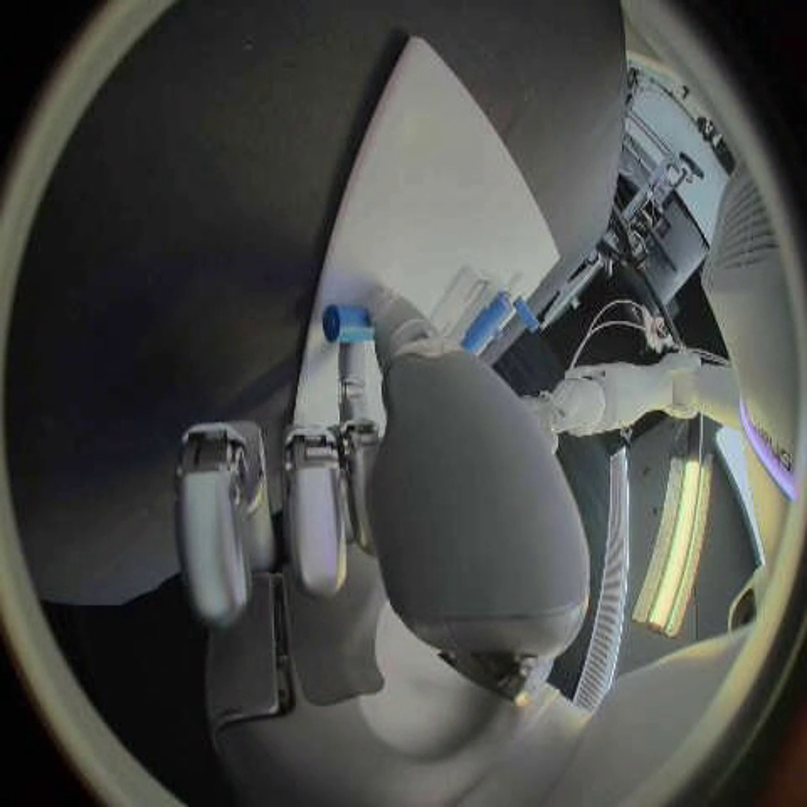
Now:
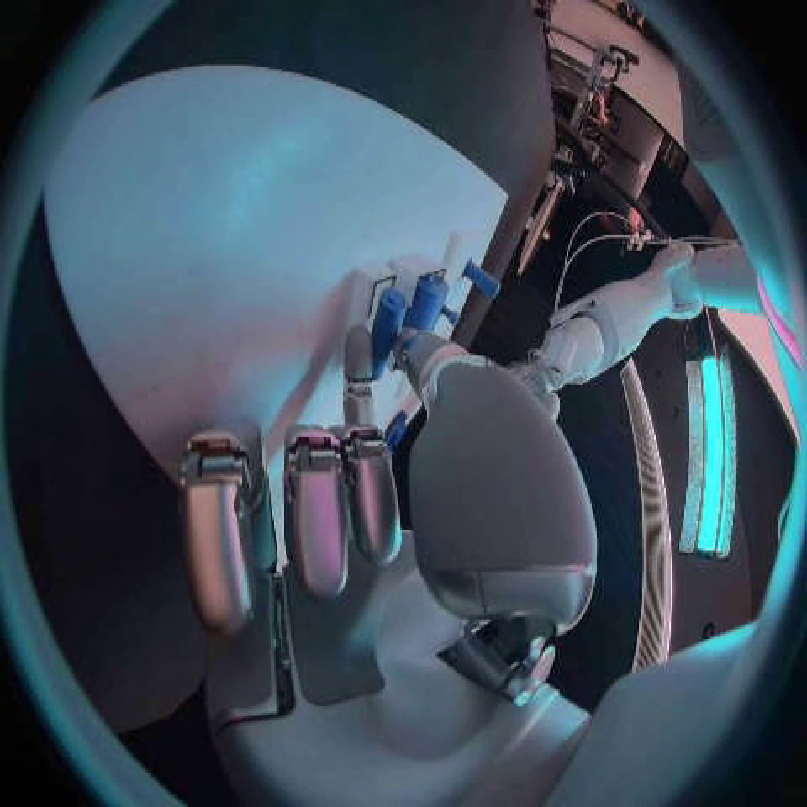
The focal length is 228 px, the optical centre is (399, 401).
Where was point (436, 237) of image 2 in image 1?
[510, 268]
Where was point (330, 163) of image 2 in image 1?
[492, 196]
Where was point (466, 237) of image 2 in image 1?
[524, 277]
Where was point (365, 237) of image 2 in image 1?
[483, 247]
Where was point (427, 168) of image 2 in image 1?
[525, 221]
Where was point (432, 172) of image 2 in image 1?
[527, 224]
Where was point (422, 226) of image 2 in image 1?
[508, 256]
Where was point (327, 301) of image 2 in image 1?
[450, 274]
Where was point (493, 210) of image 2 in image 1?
[546, 265]
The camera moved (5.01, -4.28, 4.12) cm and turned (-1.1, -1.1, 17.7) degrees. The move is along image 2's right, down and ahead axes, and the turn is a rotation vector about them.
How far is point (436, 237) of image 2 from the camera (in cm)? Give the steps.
Same point in image 1: (510, 268)
Lens distortion: too large to triangulate
Depth by eye ~ 15.5 cm
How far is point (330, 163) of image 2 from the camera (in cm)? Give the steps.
Same point in image 1: (492, 196)
Lens distortion: too large to triangulate
Depth by eye ~ 6.4 cm
